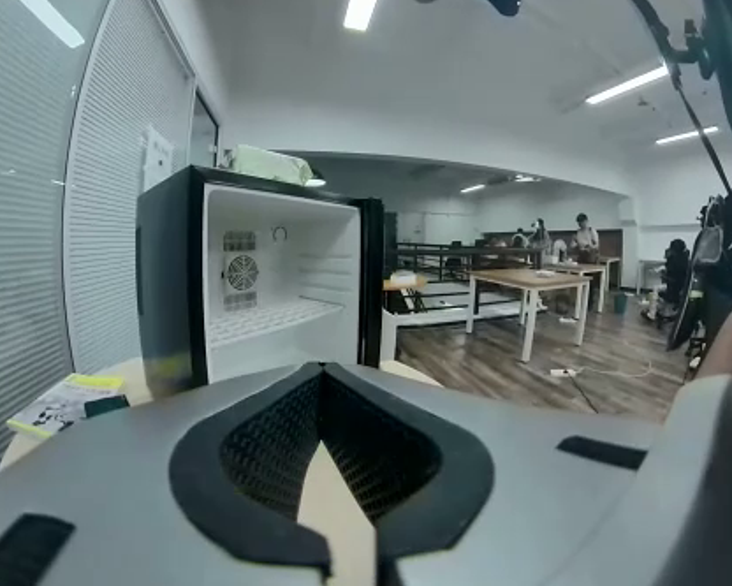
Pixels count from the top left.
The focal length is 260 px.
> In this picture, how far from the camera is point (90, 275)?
About 0.66 m from the camera.
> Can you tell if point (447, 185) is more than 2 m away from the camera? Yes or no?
yes
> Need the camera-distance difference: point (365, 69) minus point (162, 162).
Point (365, 69) sits 1.41 m further back.
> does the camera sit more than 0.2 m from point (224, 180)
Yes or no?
yes
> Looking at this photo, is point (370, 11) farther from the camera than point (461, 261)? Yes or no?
no
